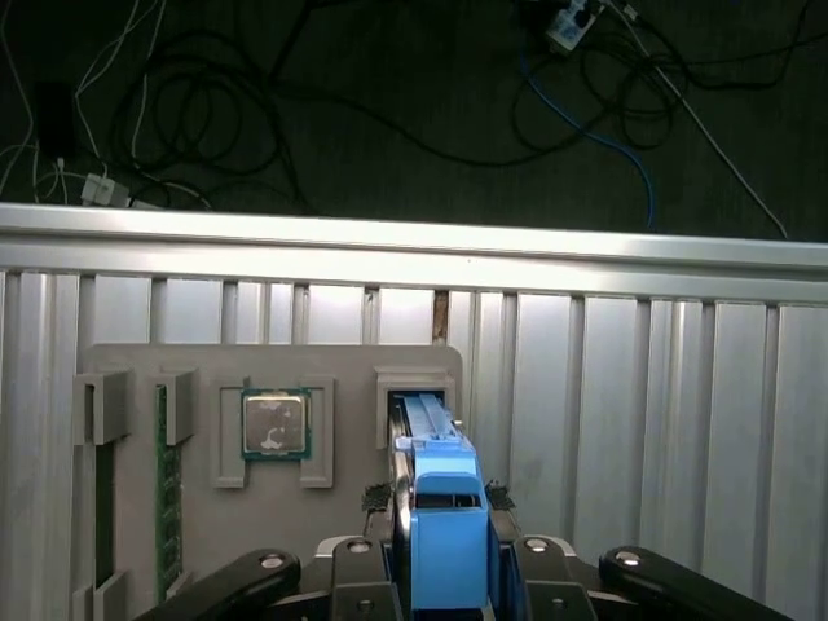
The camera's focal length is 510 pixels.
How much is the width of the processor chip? 34 mm
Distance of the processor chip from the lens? 268 mm
